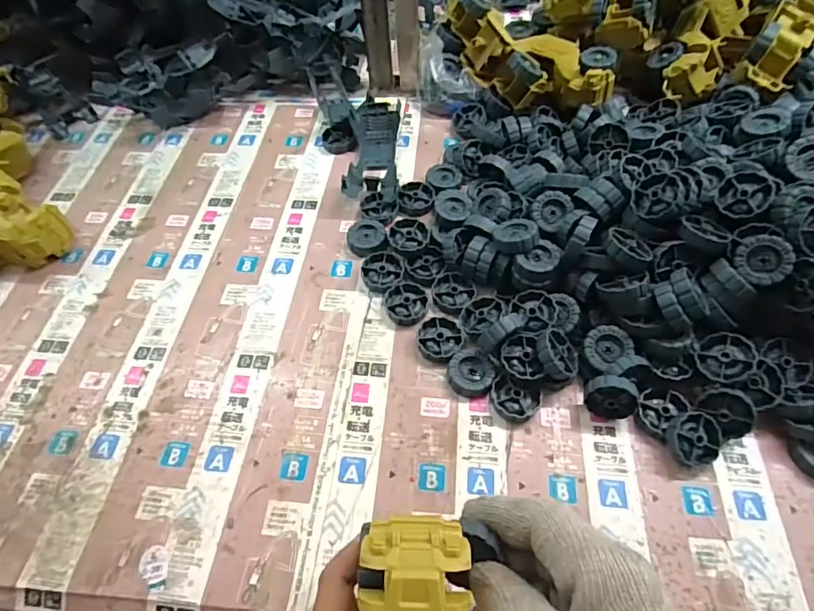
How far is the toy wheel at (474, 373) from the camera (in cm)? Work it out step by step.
Edges: (446, 373), (497, 373)
Real span ≈ 4.1 cm
Span in pixels = 497 − 446 = 51 px
Focal length ≈ 510 px
Distance from the camera = focal length × real span ÷ span in pixels = 510 × 4.1 ÷ 51 = 41.0 cm
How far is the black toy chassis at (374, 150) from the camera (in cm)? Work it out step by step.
Edges: (366, 101), (356, 197)
Real span ≈ 10.6 cm
Span in pixels = √((366 − 356)² + (197 − 101)²) = 97 px
Distance from the camera = focal length × real span ÷ span in pixels = 510 × 10.6 ÷ 97 = 55.7 cm
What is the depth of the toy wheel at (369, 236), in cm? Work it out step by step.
Edges: (346, 238), (387, 238)
Real span ≈ 4.0 cm
Span in pixels = 387 − 346 = 41 px
Distance from the camera = focal length × real span ÷ span in pixels = 510 × 4.0 ÷ 41 = 49.8 cm
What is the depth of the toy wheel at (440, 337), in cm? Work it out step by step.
Edges: (416, 340), (464, 340)
Real span ≈ 4.2 cm
Span in pixels = 464 − 416 = 48 px
Distance from the camera = focal length × real span ÷ span in pixels = 510 × 4.2 ÷ 48 = 44.6 cm
